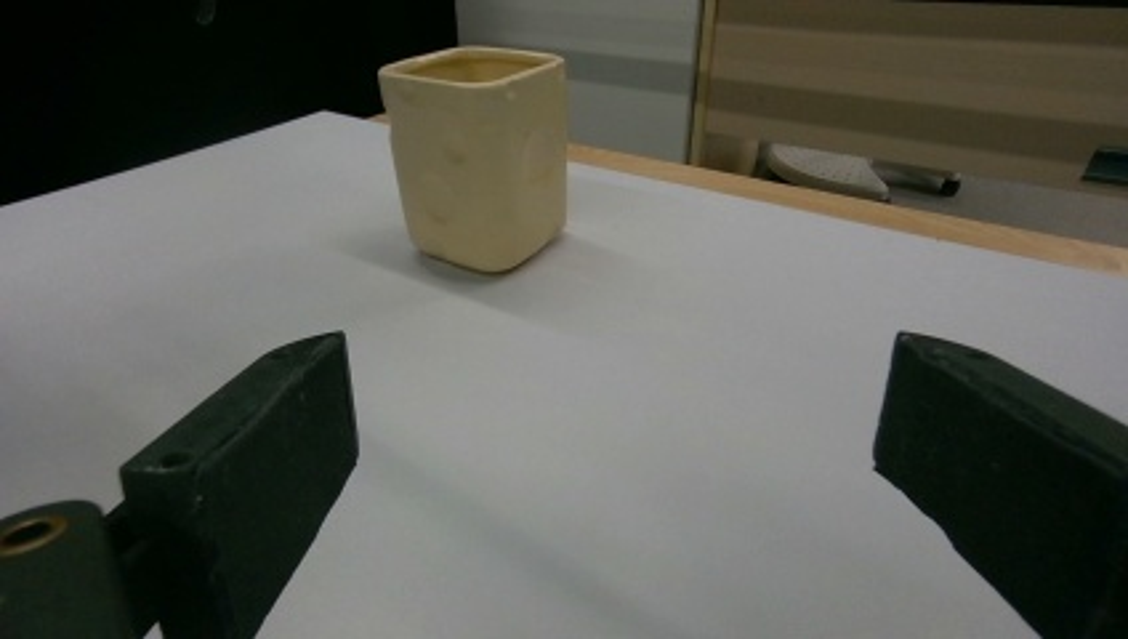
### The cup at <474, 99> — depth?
The camera is 276 millimetres from the cup at <474, 99>.

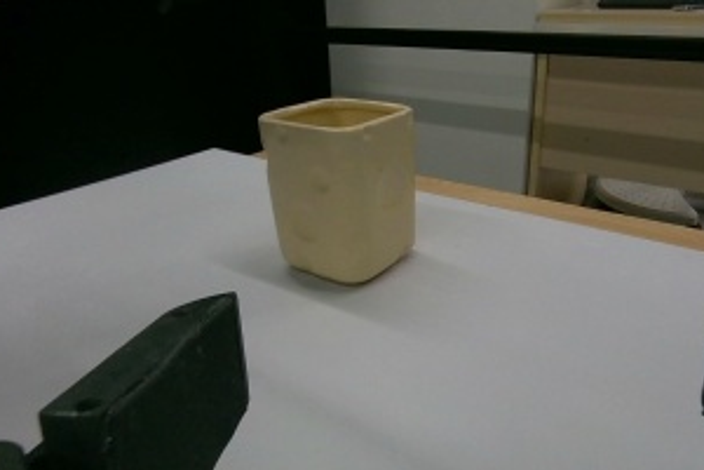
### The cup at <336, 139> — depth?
The camera is 297 millimetres from the cup at <336, 139>.

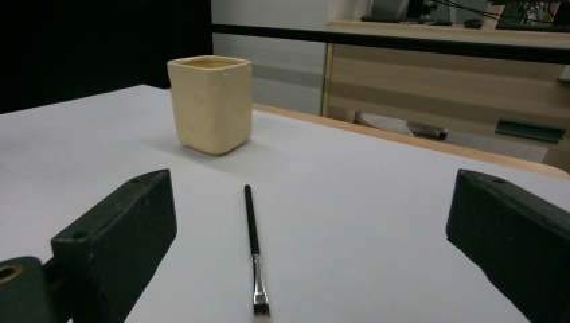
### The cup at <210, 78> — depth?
The camera is 321 millimetres from the cup at <210, 78>.

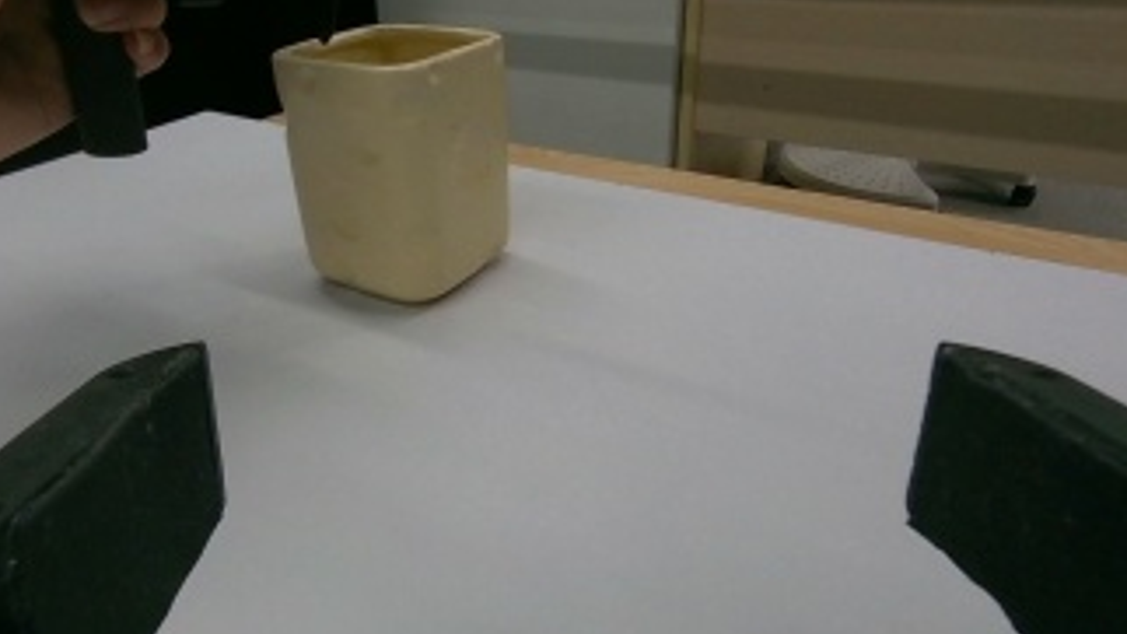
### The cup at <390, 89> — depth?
The camera is 296 millimetres from the cup at <390, 89>.

